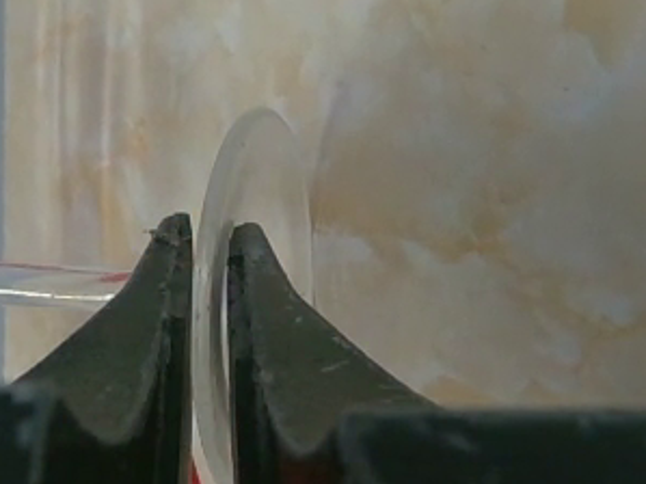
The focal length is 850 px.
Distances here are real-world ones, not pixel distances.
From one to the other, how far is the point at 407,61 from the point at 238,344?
83 mm

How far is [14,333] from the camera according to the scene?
341mm

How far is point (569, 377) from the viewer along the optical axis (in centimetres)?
14.1

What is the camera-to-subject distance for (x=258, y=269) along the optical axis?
0.397 ft

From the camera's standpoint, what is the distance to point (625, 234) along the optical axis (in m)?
0.131

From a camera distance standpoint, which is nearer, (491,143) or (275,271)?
(275,271)

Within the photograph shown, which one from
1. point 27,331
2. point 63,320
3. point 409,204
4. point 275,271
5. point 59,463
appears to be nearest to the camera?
point 59,463

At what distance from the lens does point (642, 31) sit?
0.124 meters

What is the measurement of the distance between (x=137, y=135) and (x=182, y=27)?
40mm

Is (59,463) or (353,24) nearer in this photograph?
(59,463)

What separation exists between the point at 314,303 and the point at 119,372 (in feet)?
0.344

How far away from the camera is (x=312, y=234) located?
0.611ft

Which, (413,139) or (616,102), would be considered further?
(413,139)

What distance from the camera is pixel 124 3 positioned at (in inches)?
9.56

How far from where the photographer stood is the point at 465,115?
0.150m

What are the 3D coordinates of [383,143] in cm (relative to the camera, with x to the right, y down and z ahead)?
(1.2, -1.9, 16.7)

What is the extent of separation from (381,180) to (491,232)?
28 mm

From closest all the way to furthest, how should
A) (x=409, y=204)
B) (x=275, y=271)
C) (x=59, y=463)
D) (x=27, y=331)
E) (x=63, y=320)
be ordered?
(x=59, y=463), (x=275, y=271), (x=409, y=204), (x=63, y=320), (x=27, y=331)

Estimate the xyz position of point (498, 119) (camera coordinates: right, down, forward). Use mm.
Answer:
(29, -21, 146)

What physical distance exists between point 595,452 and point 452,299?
0.402ft

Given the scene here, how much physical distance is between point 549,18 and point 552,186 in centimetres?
2.7

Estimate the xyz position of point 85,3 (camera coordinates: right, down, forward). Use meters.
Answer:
(-0.078, -0.078, 0.263)

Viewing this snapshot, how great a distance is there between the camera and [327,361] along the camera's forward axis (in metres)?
0.090
